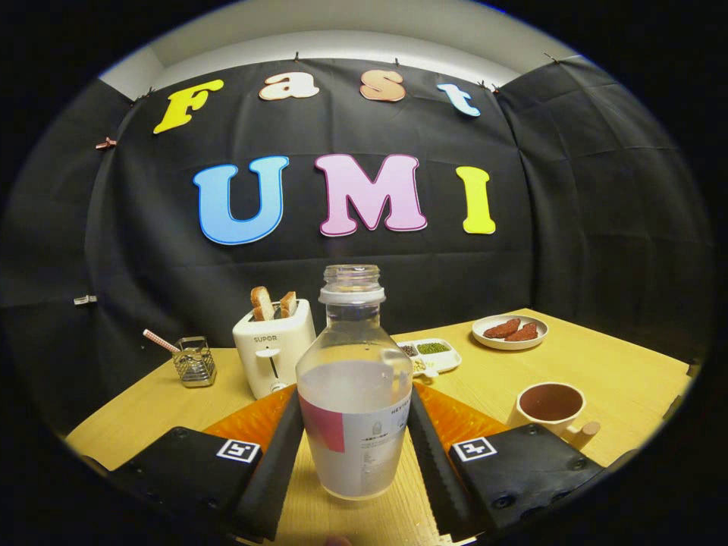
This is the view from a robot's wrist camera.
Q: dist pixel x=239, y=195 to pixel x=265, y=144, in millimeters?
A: It's about 219 millimeters.
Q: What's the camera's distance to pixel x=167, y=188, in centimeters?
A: About 58.4 centimeters from the camera.
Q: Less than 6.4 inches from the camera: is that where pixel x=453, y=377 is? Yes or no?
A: no
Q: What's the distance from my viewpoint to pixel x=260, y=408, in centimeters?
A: That's 10.1 centimeters.
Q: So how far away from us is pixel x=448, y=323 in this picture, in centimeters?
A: Approximately 84.0 centimeters.
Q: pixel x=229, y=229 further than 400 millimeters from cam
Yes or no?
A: yes
